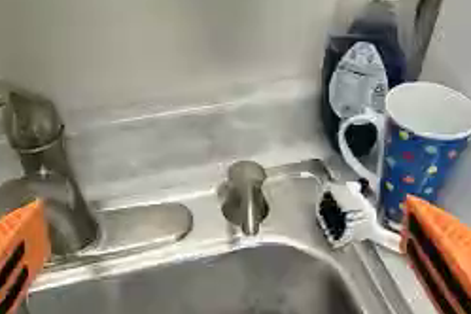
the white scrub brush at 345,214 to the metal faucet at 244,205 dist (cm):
11
